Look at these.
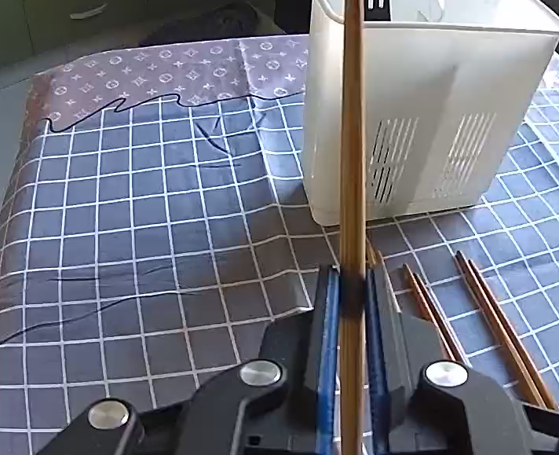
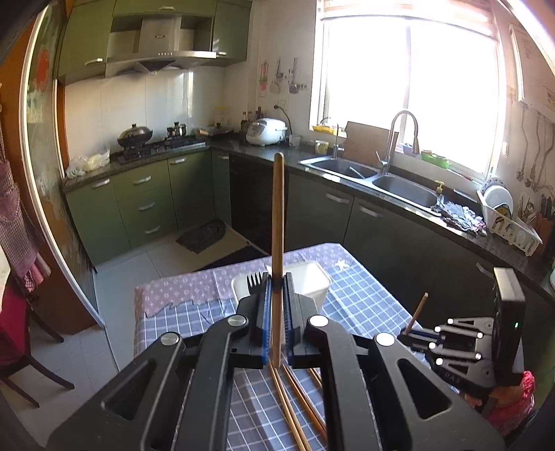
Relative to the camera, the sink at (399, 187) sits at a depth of 1.083 metres.
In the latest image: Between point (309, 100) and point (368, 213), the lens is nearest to point (368, 213).
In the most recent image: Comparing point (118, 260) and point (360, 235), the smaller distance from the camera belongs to point (360, 235).
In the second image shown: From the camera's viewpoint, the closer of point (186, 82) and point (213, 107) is point (186, 82).
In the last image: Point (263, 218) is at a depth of 1.498 metres.
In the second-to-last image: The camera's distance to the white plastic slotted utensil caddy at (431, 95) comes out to 0.247 metres.
